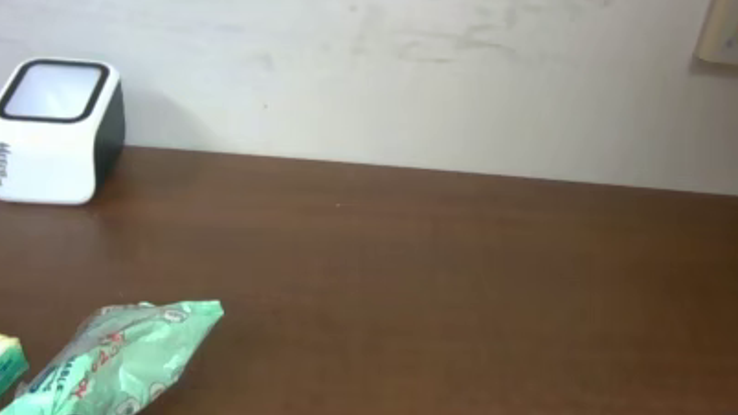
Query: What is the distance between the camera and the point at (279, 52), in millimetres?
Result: The point at (279, 52) sits about 598 mm away.
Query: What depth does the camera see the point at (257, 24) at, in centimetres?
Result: Somewhere near 59 cm.
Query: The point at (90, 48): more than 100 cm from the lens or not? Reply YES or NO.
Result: NO.
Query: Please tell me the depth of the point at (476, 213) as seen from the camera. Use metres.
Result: Estimated at 0.56 m.
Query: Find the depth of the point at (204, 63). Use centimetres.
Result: 60 cm or so.
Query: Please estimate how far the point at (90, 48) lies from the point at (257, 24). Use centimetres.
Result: They're about 16 cm apart.
